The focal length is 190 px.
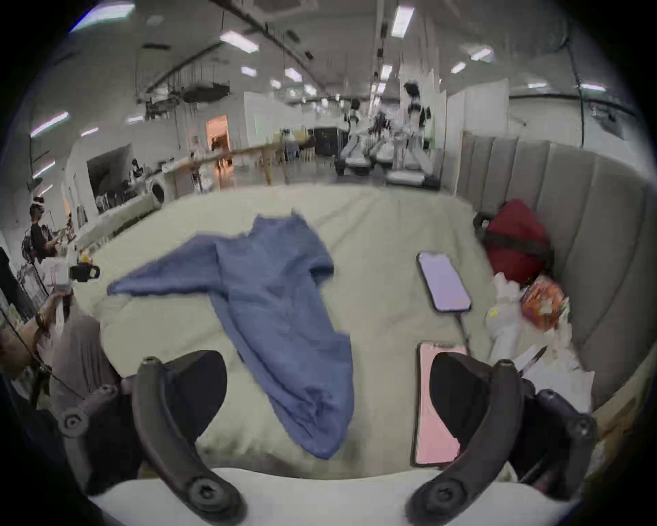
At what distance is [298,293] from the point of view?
1.014ft

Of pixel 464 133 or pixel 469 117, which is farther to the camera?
pixel 469 117

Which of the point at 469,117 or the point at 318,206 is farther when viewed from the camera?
the point at 469,117

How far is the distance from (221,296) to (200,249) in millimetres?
165

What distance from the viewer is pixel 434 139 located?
8.301 ft

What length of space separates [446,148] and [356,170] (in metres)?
1.87

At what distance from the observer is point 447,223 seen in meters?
0.55

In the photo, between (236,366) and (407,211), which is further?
(407,211)

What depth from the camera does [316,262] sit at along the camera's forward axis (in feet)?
1.22

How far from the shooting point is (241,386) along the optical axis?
0.20m

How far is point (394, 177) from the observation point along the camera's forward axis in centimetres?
216.2

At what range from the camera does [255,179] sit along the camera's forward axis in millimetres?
4579

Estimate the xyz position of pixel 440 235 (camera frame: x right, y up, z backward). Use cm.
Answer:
(31.8, 7.8, -49.1)

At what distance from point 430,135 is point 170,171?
13.082 feet

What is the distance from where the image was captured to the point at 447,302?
0.29 m

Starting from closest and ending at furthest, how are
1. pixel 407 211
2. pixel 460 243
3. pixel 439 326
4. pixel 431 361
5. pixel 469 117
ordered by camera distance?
pixel 431 361, pixel 439 326, pixel 460 243, pixel 407 211, pixel 469 117

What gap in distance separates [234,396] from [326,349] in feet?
0.44

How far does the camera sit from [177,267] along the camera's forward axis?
0.38 meters

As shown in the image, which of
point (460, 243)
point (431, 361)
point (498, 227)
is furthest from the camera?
point (460, 243)

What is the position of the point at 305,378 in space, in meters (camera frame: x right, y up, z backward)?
(-0.025, -0.126, -0.186)

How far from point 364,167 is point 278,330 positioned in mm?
3810

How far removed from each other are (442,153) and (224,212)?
13.785 ft

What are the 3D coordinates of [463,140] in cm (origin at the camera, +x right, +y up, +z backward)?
(69.4, 63.2, -70.7)
